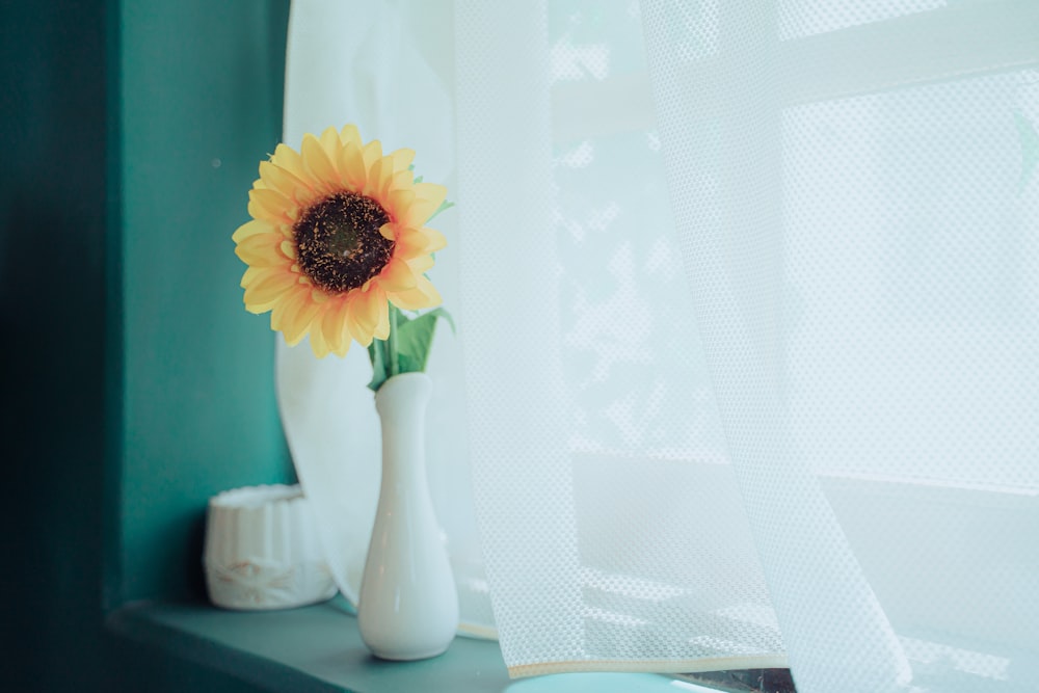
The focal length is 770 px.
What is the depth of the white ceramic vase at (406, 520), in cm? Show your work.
Edges: (408, 372), (408, 661)
Physical span ≈ 28.8 cm
Span in the image = 661 - 372 = 289 px
Depth = focal length · physical span / span in the image = 770 · 28.8 / 289 = 76.7 cm
